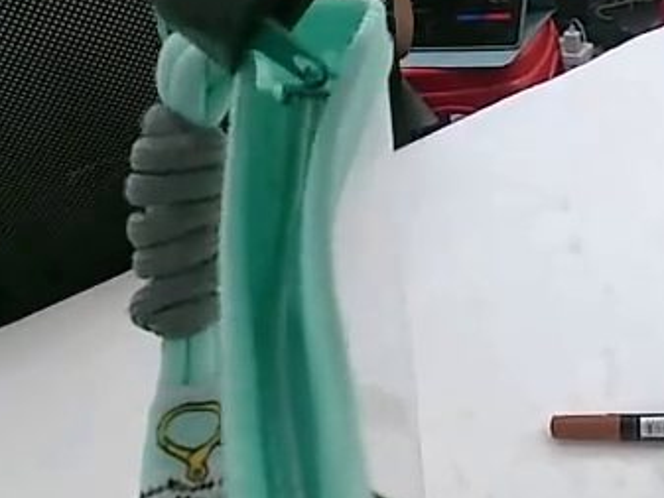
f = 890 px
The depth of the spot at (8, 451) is 384 millimetres.
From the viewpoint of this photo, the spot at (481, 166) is 472 millimetres away.
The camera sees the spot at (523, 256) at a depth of 403 millimetres.
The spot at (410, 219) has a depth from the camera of 447 millimetres.
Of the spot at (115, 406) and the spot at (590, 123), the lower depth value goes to the spot at (115, 406).
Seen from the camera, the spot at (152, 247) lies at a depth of 153 millimetres.
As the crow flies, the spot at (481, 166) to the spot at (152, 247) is 340 millimetres.
